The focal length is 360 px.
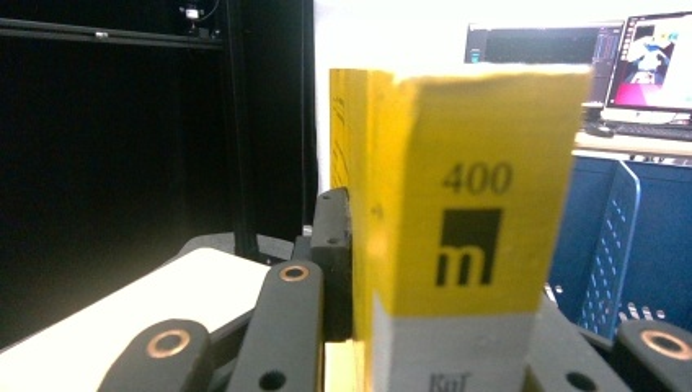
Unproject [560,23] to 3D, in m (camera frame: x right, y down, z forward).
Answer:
(0.922, -0.735, 1.506)

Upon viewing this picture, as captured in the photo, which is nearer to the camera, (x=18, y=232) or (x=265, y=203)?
(x=18, y=232)

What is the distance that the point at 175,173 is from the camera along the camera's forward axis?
1514 millimetres

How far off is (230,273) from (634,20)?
1765 millimetres

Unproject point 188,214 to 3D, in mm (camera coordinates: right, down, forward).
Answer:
(-718, 89, 1621)

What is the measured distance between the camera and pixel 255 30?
1489 mm

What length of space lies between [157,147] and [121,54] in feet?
1.183

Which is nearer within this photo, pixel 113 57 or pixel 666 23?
pixel 113 57

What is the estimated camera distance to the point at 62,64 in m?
1.054

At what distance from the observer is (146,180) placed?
4.570ft

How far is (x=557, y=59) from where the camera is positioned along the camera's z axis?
154.2cm

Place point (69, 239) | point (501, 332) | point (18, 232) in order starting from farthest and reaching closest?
1. point (69, 239)
2. point (18, 232)
3. point (501, 332)

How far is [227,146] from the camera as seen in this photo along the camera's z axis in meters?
1.607

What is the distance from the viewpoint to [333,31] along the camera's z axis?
1860mm

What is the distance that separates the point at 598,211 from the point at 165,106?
1491 mm

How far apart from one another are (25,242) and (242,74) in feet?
3.185

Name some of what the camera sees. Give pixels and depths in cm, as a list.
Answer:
- rack (627, 245): 24.3 cm

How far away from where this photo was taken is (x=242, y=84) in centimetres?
154.9
